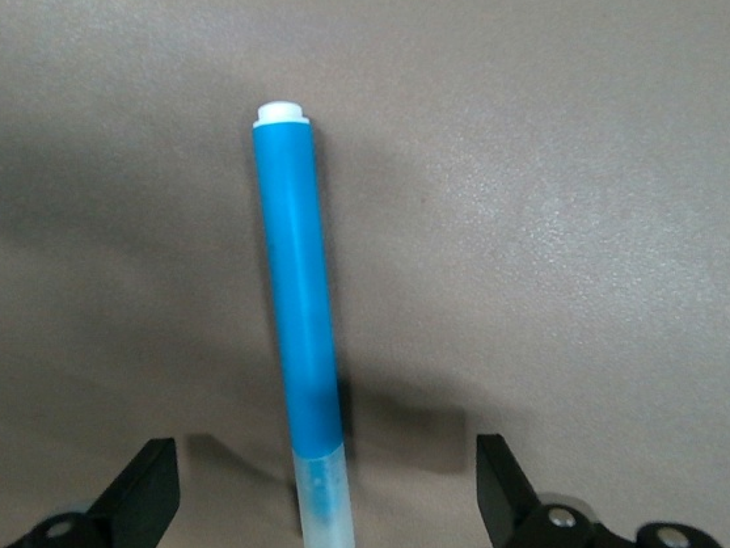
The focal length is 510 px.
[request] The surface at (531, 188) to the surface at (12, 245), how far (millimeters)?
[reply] 145 mm
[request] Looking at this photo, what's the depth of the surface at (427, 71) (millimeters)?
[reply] 132 mm
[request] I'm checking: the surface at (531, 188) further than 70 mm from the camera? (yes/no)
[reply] yes
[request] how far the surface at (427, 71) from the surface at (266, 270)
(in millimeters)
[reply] 69 mm
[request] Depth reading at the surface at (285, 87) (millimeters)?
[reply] 133 mm
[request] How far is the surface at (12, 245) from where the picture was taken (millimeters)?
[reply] 140 mm
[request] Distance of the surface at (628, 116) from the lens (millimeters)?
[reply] 134 mm
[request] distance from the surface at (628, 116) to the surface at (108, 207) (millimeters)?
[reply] 143 mm
